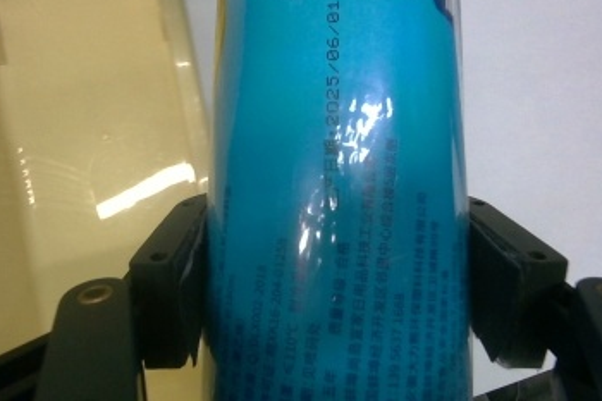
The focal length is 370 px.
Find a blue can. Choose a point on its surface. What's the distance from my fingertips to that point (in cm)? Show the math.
Where the fingertips would meet: pixel (322, 219), depth ≈ 11.4 cm
Blue can: pixel (339, 202), depth ≈ 6.9 cm
Ahead = object depth - fingertip depth = 6.9 - 11.4 = -4.5 cm
Right of the fingertips ≈ -0.1 cm
Down from the fingertips ≈ -0.6 cm
Distance = √(ahead² + right² + down²) = √((-4.5)² + (-0.1)² + (-0.6)²) = 4.5 cm
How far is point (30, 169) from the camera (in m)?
0.287
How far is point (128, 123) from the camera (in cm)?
29.9
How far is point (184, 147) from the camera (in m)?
0.305
